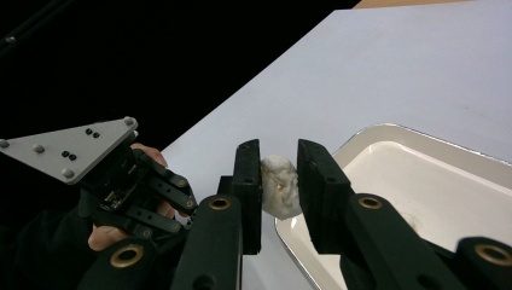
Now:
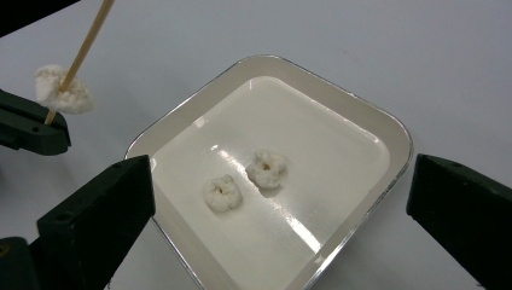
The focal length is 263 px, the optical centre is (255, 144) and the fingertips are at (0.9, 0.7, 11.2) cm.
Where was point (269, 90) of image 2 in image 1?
[389, 152]
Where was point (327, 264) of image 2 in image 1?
out of view
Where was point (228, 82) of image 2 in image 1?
[350, 150]
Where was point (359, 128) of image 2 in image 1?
[494, 185]
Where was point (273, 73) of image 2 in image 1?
[390, 138]
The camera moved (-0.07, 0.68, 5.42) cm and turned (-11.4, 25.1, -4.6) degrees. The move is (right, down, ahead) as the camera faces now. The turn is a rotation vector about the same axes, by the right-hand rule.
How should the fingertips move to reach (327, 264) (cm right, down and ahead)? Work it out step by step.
In image 1: out of view, so can't triangulate
Estimated depth: about 12.3 cm
Right of the camera = (x - centre x) * depth / focal length = (327 - 255) * 12.3 / 263 = 3.4 cm
Down from the camera = (y - centre y) * depth / focal length = (264 - 144) * 12.3 / 263 = 5.6 cm
Offset = (right, down, depth) - fingertips = (3.4, 5.6, 12.3) - (0.9, 0.7, 11.2) = (2.5, 4.9, 1.1) cm
If I closed now, would that point be between the fingertips? no
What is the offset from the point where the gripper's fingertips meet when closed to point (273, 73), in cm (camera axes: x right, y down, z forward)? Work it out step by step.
In image 1: (390, 138)
Lens distortion: small, but there's too little parallax to triangulate reliably
Estimated depth: about 22.3 cm
Right of the camera = (x - centre x) * depth / focal length = (273 - 255) * 22.3 / 263 = 1.5 cm
Down from the camera = (y - centre y) * depth / focal length = (73 - 144) * 22.3 / 263 = -6.0 cm
Offset = (right, down, depth) - fingertips = (1.5, -6.0, 22.3) - (0.9, 0.7, 11.2) = (0.6, -6.7, 11.1) cm
If I closed now, would that point be between the fingertips? no
